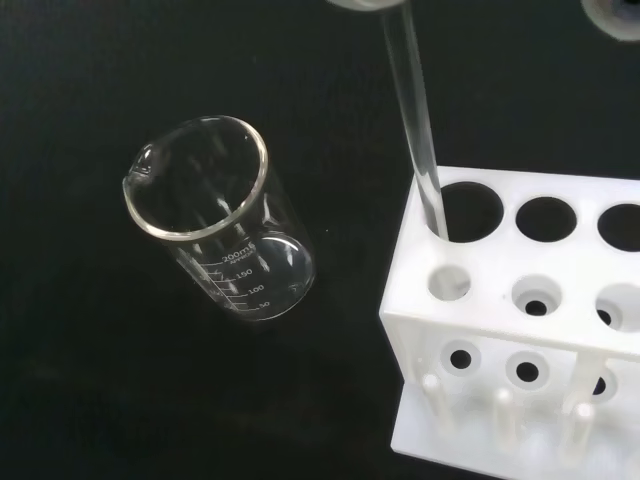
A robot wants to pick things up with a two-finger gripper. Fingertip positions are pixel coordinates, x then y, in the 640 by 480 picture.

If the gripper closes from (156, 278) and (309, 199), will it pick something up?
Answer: Yes

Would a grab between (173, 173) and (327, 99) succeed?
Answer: No

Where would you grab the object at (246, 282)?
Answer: [[140, 258], [294, 158]]

